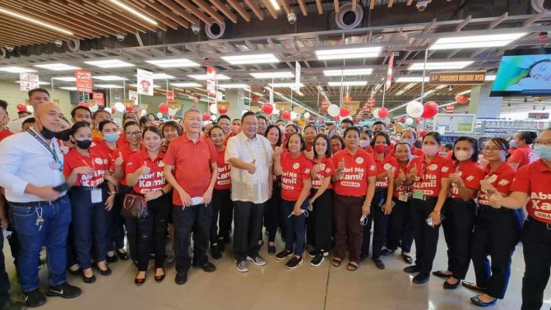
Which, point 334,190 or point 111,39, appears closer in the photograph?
point 334,190

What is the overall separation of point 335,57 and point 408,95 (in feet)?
37.6

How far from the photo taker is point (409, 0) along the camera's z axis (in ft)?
12.8

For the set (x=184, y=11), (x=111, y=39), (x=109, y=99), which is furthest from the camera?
(x=109, y=99)

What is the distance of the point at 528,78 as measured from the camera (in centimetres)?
319

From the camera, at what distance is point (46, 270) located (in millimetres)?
2641

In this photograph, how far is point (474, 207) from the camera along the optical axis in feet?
7.82

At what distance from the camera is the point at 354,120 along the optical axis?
16.1 meters

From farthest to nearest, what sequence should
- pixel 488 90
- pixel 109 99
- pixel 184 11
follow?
pixel 109 99 > pixel 488 90 > pixel 184 11

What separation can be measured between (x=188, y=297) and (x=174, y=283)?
288mm

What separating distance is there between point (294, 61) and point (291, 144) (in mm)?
5245

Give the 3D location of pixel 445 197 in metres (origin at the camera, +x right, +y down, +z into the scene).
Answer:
(1.70, 0.43, 2.39)

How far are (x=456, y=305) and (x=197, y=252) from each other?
2646mm

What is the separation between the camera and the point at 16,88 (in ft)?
42.4

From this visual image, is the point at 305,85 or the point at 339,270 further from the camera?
the point at 305,85

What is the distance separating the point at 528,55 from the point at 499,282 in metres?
2.95

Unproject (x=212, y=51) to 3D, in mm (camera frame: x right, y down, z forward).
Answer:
(-1629, -2681, 6161)

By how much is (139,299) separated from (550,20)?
8.01 metres

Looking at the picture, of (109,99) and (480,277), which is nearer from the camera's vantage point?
(480,277)

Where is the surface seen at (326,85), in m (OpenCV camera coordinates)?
(2.40, -3.28, 11.35)

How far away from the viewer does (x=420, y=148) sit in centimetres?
392

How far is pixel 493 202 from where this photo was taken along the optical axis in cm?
196

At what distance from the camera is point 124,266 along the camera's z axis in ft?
8.96
